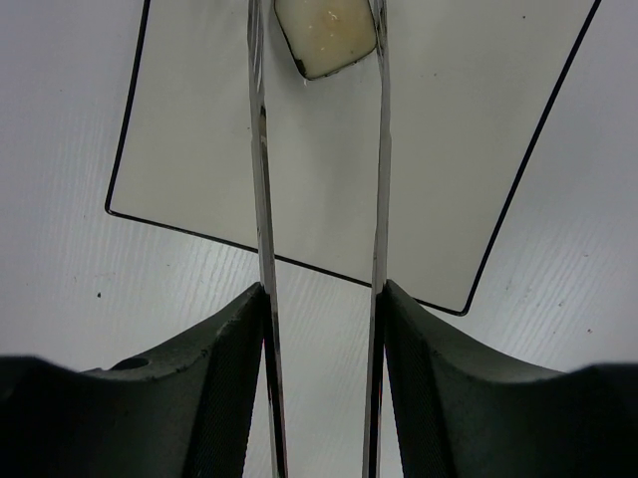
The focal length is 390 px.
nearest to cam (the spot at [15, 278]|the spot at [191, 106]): the spot at [191, 106]
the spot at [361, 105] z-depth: 21.5cm
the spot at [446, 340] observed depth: 8.9cm
